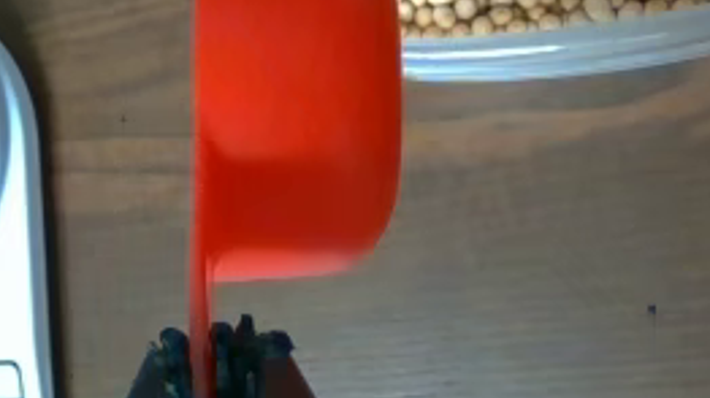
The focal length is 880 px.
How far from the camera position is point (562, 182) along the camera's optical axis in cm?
31.2

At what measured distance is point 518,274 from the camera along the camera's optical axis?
31.4cm

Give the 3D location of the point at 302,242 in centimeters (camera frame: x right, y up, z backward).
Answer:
(-0.6, -0.5, -10.1)

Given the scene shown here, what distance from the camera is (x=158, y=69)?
349mm

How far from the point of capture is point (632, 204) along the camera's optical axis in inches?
12.08

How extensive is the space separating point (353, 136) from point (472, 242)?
0.22 m

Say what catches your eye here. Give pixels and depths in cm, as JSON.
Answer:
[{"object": "red scoop", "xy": [296, 82], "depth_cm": 9.7}]

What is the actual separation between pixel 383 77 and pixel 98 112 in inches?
10.91

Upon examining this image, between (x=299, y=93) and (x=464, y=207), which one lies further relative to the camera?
(x=464, y=207)

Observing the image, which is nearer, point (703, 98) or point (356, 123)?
point (356, 123)

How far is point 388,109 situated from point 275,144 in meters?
0.01

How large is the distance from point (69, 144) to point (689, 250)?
0.23 metres

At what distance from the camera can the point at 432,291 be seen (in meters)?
0.32

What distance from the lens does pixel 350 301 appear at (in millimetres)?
326

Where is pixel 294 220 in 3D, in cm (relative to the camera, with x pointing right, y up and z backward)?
(-0.7, -0.2, -9.9)

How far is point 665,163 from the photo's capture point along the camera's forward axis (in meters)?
0.30

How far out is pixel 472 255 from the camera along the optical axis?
31.7 centimetres

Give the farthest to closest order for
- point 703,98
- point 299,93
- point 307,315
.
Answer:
1. point 307,315
2. point 703,98
3. point 299,93
